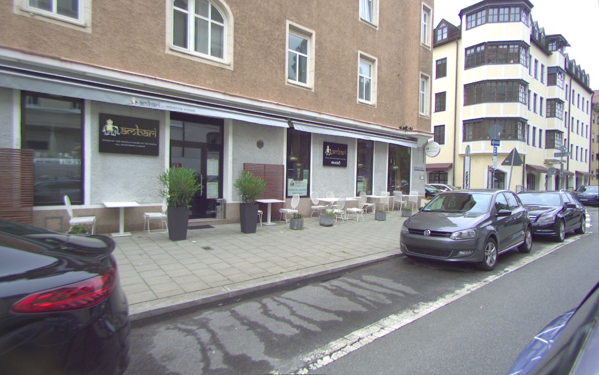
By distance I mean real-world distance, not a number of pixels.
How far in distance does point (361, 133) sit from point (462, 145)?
20.0 metres

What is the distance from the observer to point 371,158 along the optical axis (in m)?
14.2

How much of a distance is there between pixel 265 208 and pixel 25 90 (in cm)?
650

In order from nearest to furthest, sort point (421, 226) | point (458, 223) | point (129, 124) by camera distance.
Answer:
point (458, 223)
point (421, 226)
point (129, 124)

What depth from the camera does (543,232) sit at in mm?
8494

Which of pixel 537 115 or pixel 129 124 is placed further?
pixel 537 115

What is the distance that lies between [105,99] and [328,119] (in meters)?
7.46

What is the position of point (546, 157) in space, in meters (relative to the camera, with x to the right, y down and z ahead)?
(25.88, -2.68, 31.96)

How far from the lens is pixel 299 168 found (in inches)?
445

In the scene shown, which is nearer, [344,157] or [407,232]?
[407,232]

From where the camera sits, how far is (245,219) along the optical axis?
8224mm

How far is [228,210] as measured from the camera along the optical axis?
9.59 meters

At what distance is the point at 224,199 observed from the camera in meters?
9.56

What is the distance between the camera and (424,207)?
698cm

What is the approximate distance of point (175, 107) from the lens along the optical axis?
8.22 meters

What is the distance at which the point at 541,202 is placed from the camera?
950 cm

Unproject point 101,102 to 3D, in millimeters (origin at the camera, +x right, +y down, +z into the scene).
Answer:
(-4686, -1881, 7468)

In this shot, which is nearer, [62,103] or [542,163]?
[62,103]

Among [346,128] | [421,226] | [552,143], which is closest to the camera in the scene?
[421,226]

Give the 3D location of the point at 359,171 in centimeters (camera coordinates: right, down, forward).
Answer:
(300, -55, 1451)

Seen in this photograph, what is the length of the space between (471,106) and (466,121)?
130 centimetres

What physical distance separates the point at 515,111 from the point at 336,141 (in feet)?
74.4

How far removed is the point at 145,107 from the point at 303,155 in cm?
585
